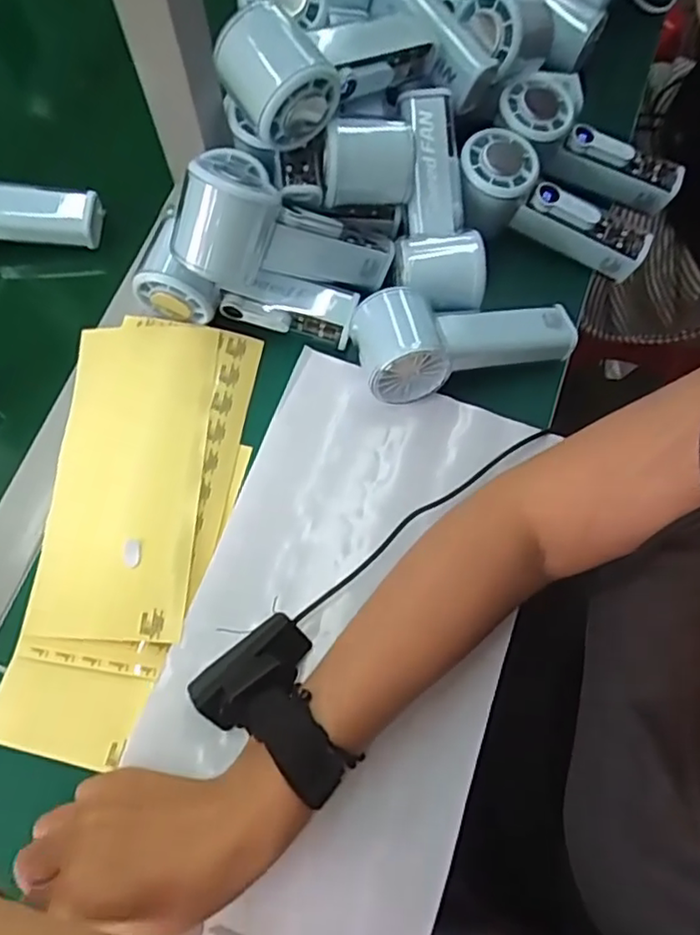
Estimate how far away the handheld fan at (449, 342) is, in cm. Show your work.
Edge pixels: (360, 366), (565, 310)
Actual span ≈ 14.7 cm
Apparent span = √((565 − 360)² + (366 − 310)²) = 213 px
Focal length ≈ 630 px
Distance from the camera = focal length × actual span / apparent span = 630 × 14.7 / 213 = 43.5 cm
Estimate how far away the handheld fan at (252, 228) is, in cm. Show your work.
Edge pixels: (186, 168), (380, 287)
Actual span ≈ 15.4 cm
Apparent span = √((380 − 186)² + (287 − 168)²) = 228 px
Distance from the camera = focal length × actual span / apparent span = 630 × 15.4 / 228 = 42.6 cm
